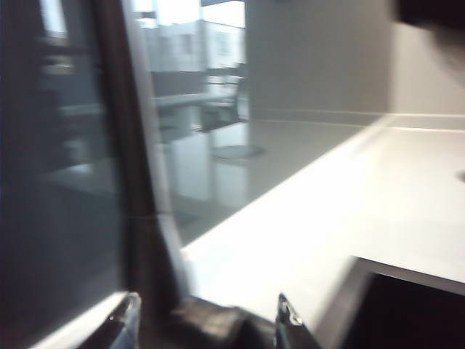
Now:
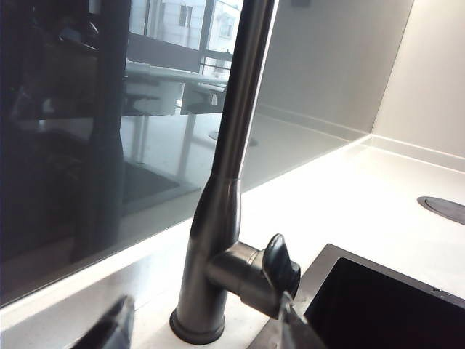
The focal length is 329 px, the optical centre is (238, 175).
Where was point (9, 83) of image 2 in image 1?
out of view
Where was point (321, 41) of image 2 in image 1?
[294, 21]
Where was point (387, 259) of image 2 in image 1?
[426, 260]
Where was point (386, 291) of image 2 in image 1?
[431, 305]
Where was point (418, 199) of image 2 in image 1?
[456, 175]
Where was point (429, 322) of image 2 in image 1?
out of view
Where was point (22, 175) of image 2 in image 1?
out of view
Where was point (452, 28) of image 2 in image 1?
out of view
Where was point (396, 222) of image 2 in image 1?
[432, 209]
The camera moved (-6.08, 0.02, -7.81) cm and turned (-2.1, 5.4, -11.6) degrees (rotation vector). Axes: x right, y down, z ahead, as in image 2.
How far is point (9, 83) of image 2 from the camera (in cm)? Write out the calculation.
Match in image 1: out of view, so can't triangulate
Depth by eye ≈ 17.2 cm
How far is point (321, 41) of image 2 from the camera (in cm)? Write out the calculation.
Match in image 1: (294, 21)
Lens distortion: small
Corrected for the turn = (294, 21) rotated by (2.1, -5.4, 11.6) degrees = (294, 20)
Parallax in x = 294 − 321 = -27 px
Pixels from centre = 294 − 238 = 56 px
Depth = (focal length × move right − pixels from centre × move ahead) ÷ parallax = (329 × (-6.08) − 56 × (-7.81)) ÷ (-27) = (-2000.32 − (-437.36)) ÷ (-27) = -1562.96 ÷ (-27) = 57.9 cm
